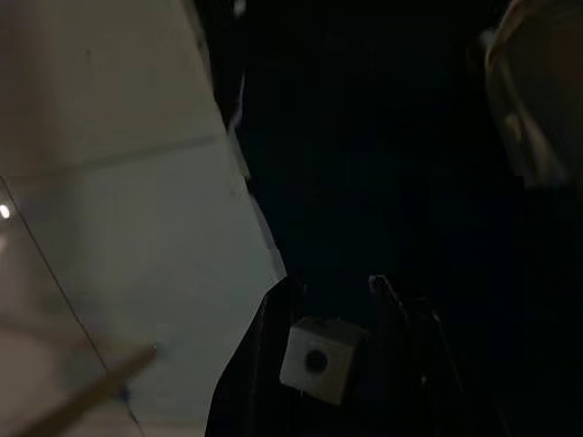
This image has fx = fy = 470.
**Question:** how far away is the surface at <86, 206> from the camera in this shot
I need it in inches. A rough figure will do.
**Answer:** Somewhere near 33 inches.

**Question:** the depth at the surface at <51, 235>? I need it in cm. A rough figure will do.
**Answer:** Somewhere near 89 centimetres.

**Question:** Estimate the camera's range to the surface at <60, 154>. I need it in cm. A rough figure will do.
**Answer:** Depth: 83 centimetres.

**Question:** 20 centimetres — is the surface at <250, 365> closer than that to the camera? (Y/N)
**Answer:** Y

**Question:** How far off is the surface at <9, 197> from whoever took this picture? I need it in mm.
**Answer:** The surface at <9, 197> sits about 886 millimetres away.

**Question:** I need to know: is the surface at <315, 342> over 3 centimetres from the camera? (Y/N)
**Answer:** Y

